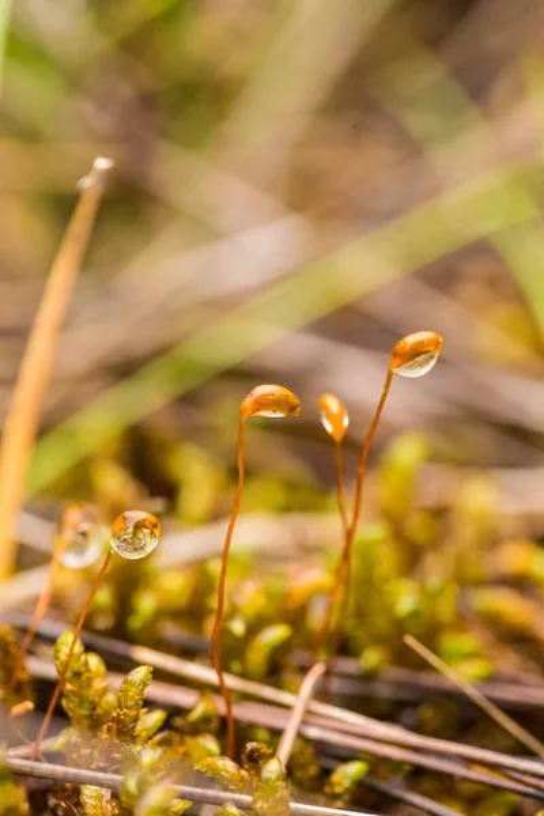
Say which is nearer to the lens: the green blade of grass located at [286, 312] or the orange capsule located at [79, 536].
The closer one is the orange capsule.

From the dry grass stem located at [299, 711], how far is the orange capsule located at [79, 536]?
I'd say 0.012 metres.

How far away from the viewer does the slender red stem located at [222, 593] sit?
I'd say 0.042 metres.

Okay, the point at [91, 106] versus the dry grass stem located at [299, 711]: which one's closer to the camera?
The dry grass stem located at [299, 711] is closer.

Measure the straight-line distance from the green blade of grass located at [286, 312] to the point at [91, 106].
Roughly 0.023 metres.

